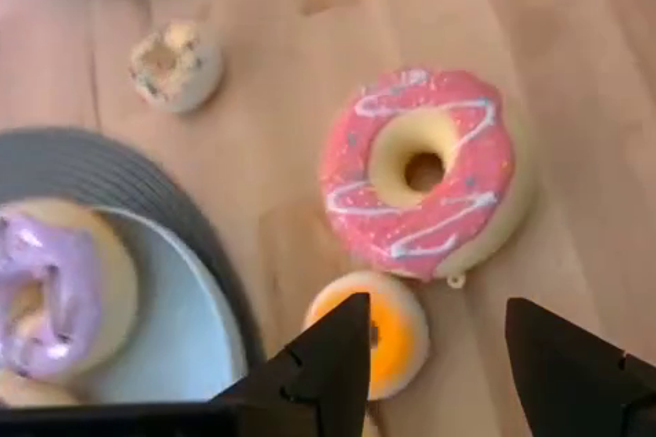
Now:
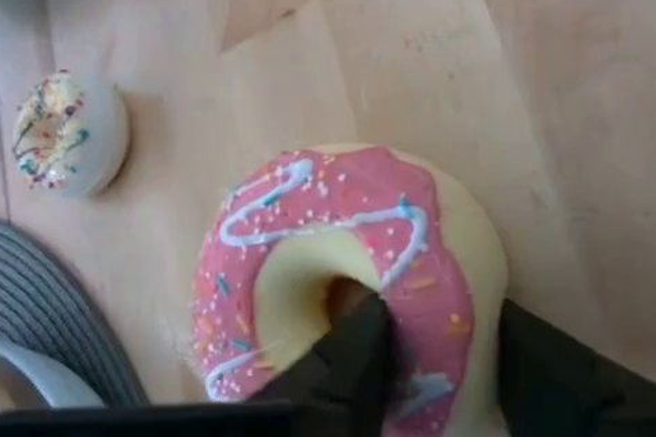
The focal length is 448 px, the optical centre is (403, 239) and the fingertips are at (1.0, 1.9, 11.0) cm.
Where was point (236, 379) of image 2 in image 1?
[351, 196]
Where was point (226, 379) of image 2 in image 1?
[343, 196]
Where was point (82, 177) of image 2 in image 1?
[188, 94]
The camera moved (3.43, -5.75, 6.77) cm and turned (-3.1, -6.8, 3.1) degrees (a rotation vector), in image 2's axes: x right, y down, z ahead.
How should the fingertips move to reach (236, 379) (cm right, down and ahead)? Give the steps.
In image 1: (351, 196)
Lens distortion: small
Without the rotation = (351, 196) rotated by (3.1, 6.8, -3.1) degrees = (401, 173)
Parallax in y = 173 - 379 = -206 px
Pixels from centre = 173 - 239 = -66 px
Depth = (focal length × move down - pixels from centre × move ahead) / parallax = (448 × (-5.75) - (-66) × 6.77) / (-206) = (-2576 - (-446.82)) / (-206) = -2129.18 / (-206) = 10.3 cm
Right of the camera = (x - centre x) × depth / focal length = (236 - 403) × 10.3 / 448 = -3.8 cm
Down from the camera = (y - centre y) × depth / focal length = (379 - 239) × 10.3 / 448 = 3.2 cm
From the fingertips = (right, down, depth) - fingertips = (-3.8, 3.2, 10.3) - (1.0, 1.9, 11.0) = (-4.8, 1.3, -0.7) cm
Would closing now pinch that exact spot? maybe
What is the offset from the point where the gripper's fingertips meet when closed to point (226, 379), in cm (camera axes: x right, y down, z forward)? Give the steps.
In image 1: (343, 196)
Lens distortion: small
Without the rotation = (343, 196) rotated by (3.1, 6.8, -3.1) degrees = (393, 174)
Parallax in y = 174 - 379 = -205 px
Pixels from centre = 174 - 239 = -65 px
Depth = (focal length × move down - pixels from centre × move ahead) / parallax = (448 × (-5.75) - (-65) × 6.77) / (-205) = (-2576 - (-440.05)) / (-205) = -2135.95 / (-205) = 10.4 cm
Right of the camera = (x - centre x) × depth / focal length = (226 - 403) × 10.4 / 448 = -4.1 cm
Down from the camera = (y - centre y) × depth / focal length = (379 - 239) × 10.4 / 448 = 3.2 cm
From the fingertips = (right, down, depth) - fingertips = (-4.1, 3.2, 10.4) - (1.0, 1.9, 11.0) = (-5.1, 1.3, -0.6) cm
Would closing now pinch that exact spot? no
